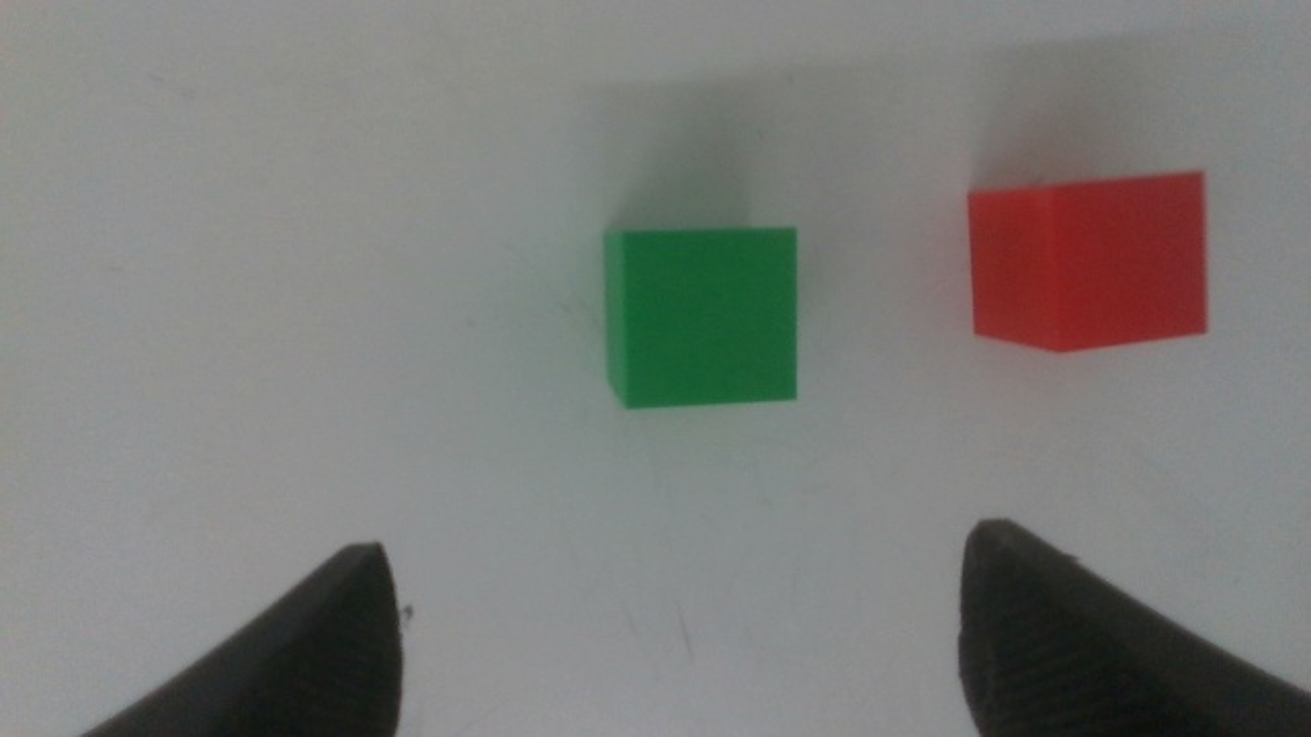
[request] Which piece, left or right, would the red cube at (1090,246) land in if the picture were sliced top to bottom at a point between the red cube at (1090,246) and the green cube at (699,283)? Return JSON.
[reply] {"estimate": "right"}
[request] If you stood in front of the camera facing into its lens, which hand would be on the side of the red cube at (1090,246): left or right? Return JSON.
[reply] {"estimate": "left"}
